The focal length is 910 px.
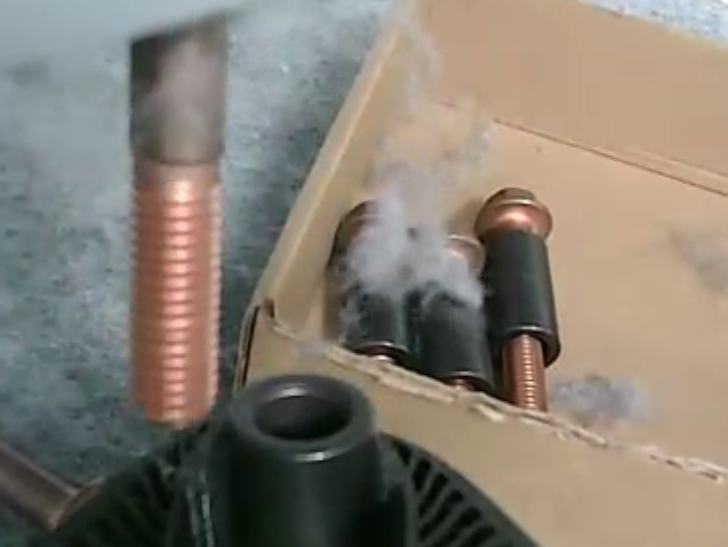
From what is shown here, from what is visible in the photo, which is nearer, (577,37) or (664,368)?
(664,368)

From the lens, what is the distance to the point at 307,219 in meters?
0.18

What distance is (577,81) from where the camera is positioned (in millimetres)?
289

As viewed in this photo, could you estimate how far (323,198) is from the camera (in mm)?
192

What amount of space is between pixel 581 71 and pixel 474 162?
43mm

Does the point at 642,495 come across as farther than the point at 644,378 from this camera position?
No

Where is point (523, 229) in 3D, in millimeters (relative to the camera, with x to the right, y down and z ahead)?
(43, -12, 249)

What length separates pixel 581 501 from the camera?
177 millimetres

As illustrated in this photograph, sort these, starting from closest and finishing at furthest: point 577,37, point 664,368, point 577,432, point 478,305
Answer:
1. point 577,432
2. point 478,305
3. point 664,368
4. point 577,37

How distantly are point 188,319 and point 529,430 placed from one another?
0.09 m

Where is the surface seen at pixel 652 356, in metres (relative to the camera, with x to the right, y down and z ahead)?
(0.078, 0.022, 0.249)

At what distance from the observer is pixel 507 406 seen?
0.537 ft

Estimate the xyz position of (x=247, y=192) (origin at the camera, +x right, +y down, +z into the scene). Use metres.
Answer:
(-0.034, -0.023, 0.260)

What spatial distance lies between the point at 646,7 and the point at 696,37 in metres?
0.13

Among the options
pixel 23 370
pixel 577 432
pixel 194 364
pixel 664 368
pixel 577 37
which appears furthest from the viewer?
pixel 577 37

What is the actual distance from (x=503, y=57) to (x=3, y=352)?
17.4cm

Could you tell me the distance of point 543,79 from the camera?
29.1 cm

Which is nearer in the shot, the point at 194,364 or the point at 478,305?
the point at 194,364

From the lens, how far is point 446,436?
0.17 meters

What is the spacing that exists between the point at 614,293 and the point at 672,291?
0.02 meters

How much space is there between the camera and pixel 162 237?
0.10m

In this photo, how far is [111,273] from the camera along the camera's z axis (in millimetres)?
228

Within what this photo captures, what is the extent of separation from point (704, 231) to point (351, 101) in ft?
0.46
